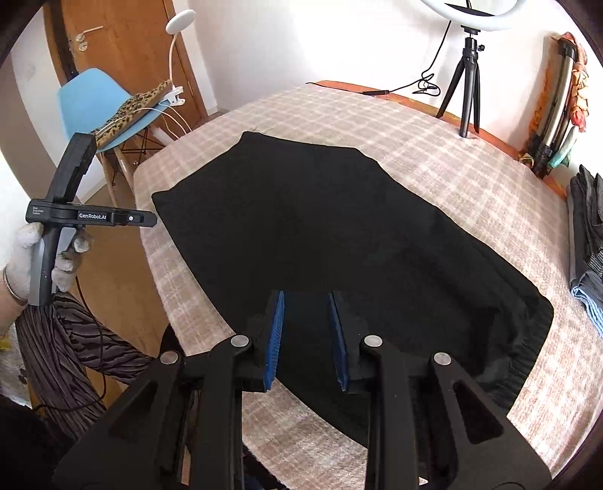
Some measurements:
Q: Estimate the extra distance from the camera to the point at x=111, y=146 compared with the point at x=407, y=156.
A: The point at x=111, y=146 is more remote from the camera than the point at x=407, y=156 by 0.200 metres.
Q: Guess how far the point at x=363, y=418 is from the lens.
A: Looking through the camera, the point at x=363, y=418 is about 0.122 metres away.
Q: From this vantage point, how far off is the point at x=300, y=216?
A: The point at x=300, y=216 lies at roughly 0.241 metres from the camera.
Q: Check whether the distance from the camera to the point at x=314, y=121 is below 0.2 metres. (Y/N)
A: N.
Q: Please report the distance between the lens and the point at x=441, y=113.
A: The point at x=441, y=113 appears at a camera distance of 0.376 metres.
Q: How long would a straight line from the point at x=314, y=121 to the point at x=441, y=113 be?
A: The distance from the point at x=314, y=121 to the point at x=441, y=113 is 0.276 metres.
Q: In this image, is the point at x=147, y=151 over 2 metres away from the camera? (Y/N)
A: N.
